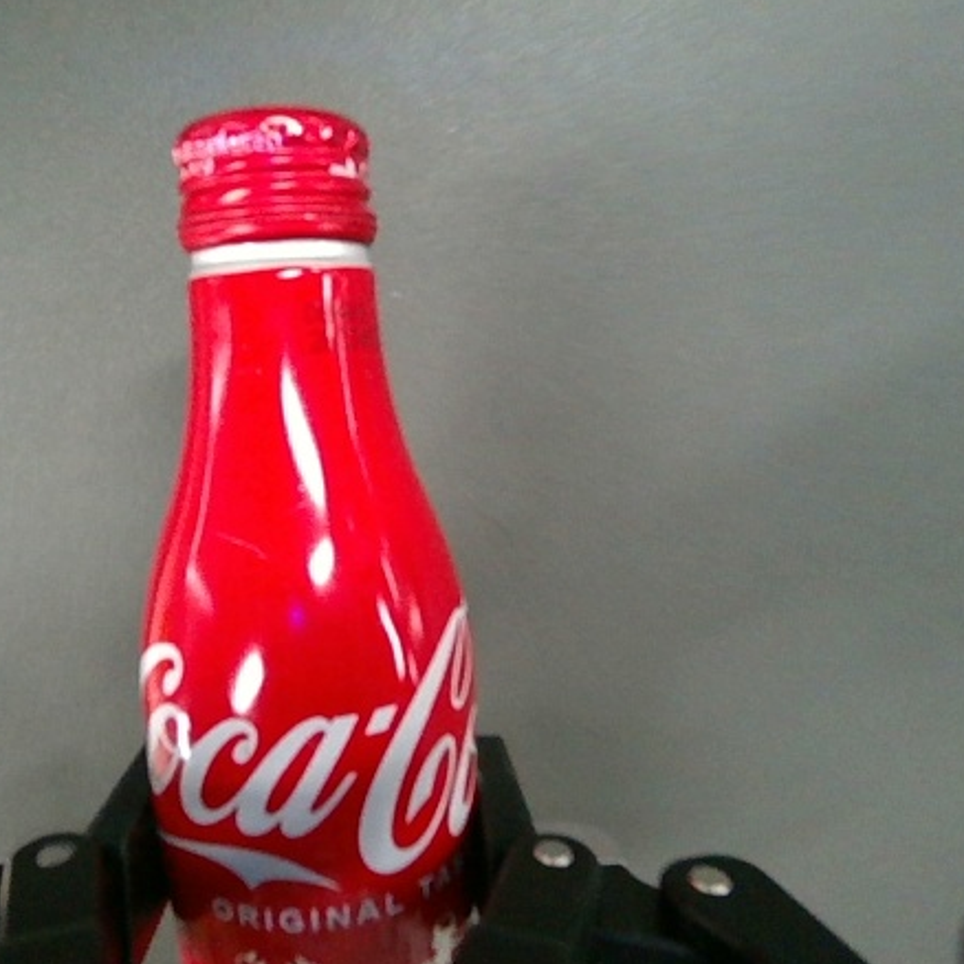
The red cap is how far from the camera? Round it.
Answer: It's roughly 0.11 metres from the lens.
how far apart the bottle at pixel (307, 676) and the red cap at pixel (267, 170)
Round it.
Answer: Approximately 0.07 metres.
